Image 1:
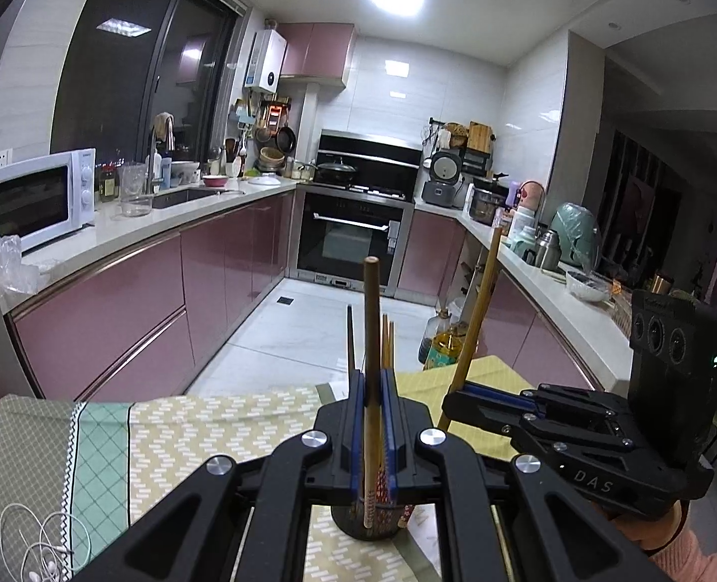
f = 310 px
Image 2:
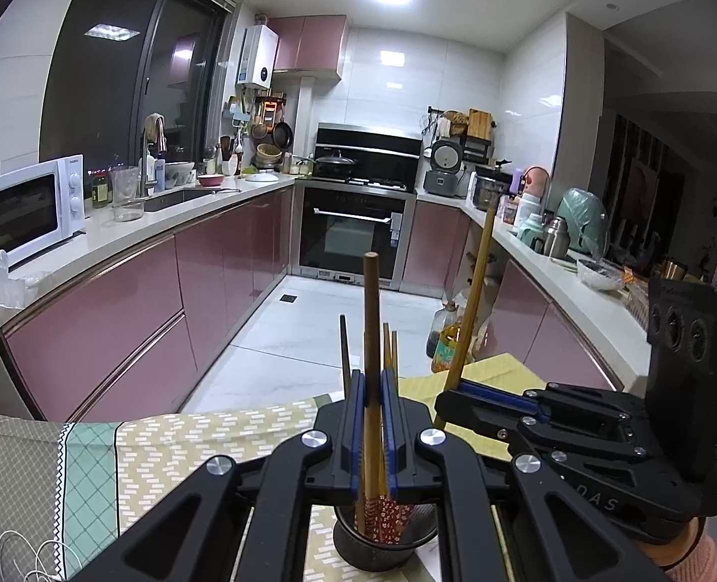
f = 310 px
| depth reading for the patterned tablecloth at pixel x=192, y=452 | 0.28 meters. |
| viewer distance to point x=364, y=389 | 0.11 meters. |
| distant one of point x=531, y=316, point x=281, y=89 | Point x=281, y=89. |
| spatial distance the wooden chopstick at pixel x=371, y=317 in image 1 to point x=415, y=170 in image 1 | 2.62 meters. |
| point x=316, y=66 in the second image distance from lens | 2.01 meters. |
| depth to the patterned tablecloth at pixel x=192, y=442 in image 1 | 0.30 meters. |
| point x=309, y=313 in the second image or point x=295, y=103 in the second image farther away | Point x=295, y=103 in the second image. |
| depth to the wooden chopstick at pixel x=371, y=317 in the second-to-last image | 0.12 meters. |
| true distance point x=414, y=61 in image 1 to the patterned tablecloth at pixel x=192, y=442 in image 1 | 3.04 meters. |
